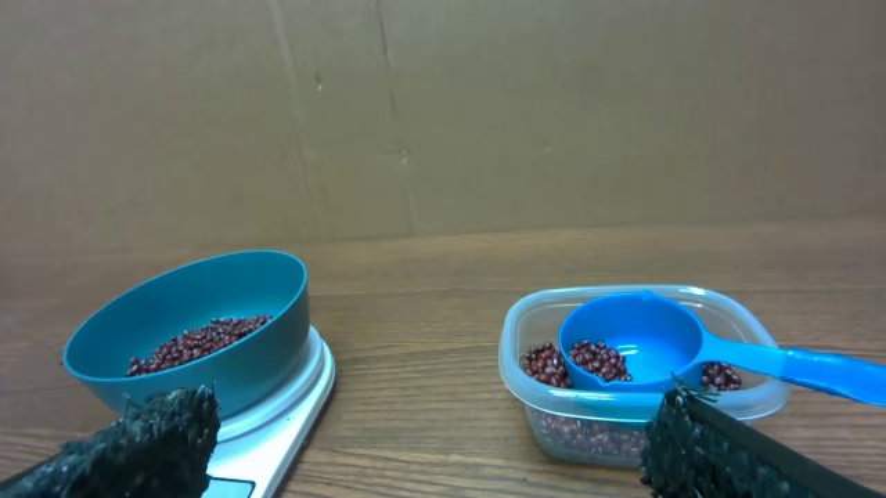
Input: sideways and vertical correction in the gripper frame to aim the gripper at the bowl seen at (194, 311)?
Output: Left by 0.223 meters and down by 0.149 meters
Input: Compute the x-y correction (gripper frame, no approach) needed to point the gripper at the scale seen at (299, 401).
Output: Left by 0.107 meters and down by 0.176 meters
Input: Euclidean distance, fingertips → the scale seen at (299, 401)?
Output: 0.278 meters
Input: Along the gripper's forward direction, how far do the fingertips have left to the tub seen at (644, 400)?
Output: 0.109 meters
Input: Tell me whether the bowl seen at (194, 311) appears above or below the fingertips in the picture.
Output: Above
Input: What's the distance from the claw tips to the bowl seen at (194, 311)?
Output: 0.379 meters
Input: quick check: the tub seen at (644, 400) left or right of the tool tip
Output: Right
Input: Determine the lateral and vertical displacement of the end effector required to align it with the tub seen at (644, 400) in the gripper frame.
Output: Right by 0.107 meters and down by 0.100 meters
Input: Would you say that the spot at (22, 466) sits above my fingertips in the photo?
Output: No
